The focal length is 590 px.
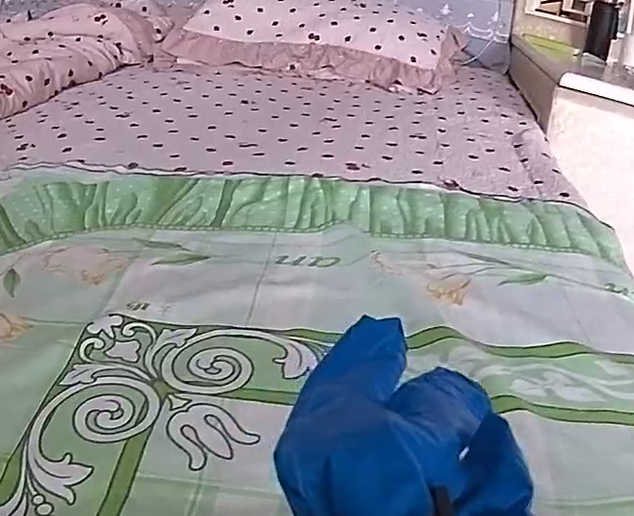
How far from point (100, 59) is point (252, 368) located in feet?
4.340

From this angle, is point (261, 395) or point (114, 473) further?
point (261, 395)

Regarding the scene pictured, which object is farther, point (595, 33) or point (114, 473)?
point (595, 33)

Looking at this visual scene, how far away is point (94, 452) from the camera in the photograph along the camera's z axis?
37.7 cm

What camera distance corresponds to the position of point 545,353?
19.00 inches

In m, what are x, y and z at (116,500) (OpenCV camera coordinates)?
(-0.134, 0.150, 0.343)

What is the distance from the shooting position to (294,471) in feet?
0.368

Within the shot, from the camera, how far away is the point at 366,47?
1507mm

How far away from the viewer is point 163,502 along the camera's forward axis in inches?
13.52

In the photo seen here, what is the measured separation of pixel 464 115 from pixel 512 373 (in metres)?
0.899

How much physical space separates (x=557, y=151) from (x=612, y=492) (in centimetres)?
97.7

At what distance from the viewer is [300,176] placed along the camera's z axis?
81.5 cm

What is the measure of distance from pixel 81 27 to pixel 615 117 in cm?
139.1

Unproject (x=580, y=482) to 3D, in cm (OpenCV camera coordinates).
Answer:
(18.1, 15.0, 35.3)

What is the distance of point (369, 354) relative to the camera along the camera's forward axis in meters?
0.174

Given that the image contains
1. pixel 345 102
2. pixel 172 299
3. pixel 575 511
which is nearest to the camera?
pixel 575 511

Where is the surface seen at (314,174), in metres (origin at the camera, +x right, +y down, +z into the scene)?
(-0.005, -0.125, 0.871)

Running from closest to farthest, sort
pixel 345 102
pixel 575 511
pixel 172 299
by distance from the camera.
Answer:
pixel 575 511, pixel 172 299, pixel 345 102

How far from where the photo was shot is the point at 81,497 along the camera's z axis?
343 mm

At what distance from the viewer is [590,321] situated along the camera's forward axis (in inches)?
20.83

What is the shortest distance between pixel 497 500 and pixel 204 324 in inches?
16.82

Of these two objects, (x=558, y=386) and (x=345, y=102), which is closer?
(x=558, y=386)

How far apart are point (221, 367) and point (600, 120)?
3.390ft
